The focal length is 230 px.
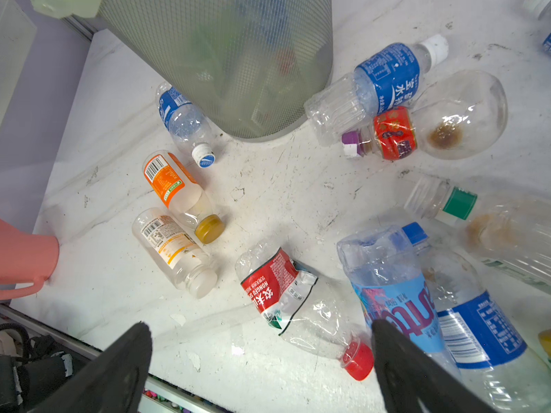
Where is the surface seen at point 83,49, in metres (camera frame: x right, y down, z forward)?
(-0.562, -0.431, 0.626)

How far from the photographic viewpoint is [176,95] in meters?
0.36

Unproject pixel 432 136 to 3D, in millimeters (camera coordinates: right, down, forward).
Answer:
(155, -66, 243)

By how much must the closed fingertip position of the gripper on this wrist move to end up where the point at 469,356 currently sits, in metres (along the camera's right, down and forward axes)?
(0.158, 0.062, 0.102)

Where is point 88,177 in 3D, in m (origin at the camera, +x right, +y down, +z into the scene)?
(-0.423, -0.063, 0.492)

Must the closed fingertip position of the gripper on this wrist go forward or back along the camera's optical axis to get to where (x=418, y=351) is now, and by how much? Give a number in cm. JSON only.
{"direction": "back", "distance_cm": 1.8}

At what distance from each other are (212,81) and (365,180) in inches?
8.32

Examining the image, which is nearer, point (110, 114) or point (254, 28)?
point (254, 28)

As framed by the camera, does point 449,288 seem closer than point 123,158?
Yes

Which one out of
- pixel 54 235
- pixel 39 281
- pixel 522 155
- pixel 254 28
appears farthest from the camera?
pixel 54 235

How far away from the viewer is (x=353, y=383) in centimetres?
26.3

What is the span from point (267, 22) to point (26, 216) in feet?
2.34

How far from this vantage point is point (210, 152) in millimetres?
346

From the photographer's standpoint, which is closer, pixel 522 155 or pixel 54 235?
pixel 522 155

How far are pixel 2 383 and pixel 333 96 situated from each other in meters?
0.55

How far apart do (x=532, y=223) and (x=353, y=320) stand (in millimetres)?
176

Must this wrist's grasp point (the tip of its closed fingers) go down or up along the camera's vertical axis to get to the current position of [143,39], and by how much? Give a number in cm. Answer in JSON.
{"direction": "up", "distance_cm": 17.5}

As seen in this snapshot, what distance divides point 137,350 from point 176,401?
0.32 metres

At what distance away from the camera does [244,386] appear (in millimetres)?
295

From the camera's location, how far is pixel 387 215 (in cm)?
28.8

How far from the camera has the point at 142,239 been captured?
0.33 metres

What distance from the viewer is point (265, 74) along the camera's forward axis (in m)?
0.24

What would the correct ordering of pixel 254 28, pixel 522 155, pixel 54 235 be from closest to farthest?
pixel 254 28 → pixel 522 155 → pixel 54 235

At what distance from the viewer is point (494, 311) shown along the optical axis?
0.20 meters

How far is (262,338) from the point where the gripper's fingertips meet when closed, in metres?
0.23

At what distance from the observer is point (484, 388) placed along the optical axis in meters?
0.20

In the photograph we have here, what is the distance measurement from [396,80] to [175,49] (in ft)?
0.75
